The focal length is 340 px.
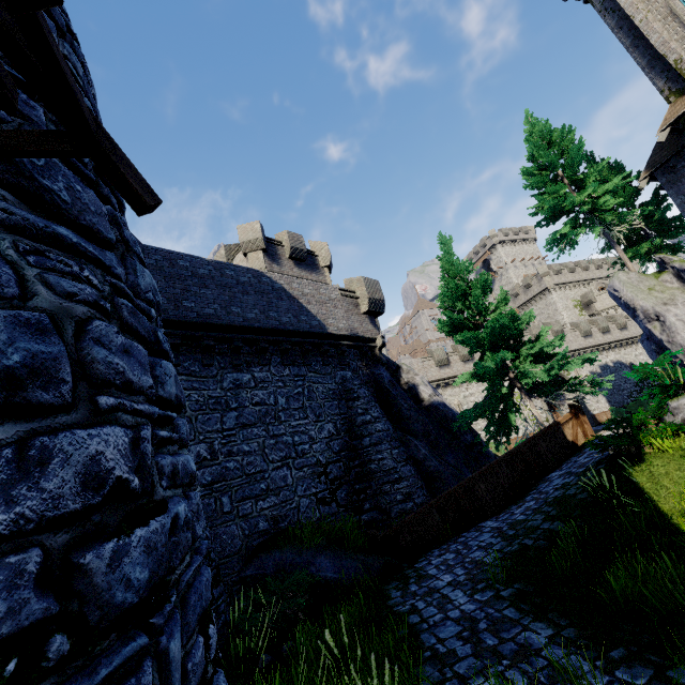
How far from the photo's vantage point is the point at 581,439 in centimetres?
1262

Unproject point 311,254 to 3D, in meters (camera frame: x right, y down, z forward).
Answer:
(-2.03, -5.89, 22.84)

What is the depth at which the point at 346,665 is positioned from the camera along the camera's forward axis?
17.4ft

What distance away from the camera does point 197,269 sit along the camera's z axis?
1145cm

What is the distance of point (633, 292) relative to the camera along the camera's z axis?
16.3 meters

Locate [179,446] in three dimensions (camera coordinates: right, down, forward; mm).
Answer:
(-1498, 958, 3143)

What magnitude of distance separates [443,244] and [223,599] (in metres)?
15.1

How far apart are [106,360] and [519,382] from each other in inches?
590

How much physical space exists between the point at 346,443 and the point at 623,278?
16.3 metres

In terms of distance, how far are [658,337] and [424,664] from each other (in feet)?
55.0

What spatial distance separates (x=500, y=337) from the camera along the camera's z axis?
552 inches

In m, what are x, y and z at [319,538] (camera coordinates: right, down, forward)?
(-0.65, 5.53, 9.65)

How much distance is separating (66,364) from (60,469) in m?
0.54

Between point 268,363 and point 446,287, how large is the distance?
27.6ft

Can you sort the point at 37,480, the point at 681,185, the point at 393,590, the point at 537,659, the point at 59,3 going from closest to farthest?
the point at 59,3
the point at 37,480
the point at 537,659
the point at 393,590
the point at 681,185

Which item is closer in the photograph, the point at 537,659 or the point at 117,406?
the point at 117,406

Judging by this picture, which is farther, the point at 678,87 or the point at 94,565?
the point at 678,87

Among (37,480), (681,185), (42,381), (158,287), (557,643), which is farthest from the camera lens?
(681,185)

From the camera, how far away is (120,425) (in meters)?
2.07

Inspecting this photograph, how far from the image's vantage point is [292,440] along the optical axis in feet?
38.8

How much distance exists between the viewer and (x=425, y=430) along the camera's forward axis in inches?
584

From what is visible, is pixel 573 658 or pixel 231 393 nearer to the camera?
pixel 573 658

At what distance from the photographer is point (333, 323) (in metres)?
15.0
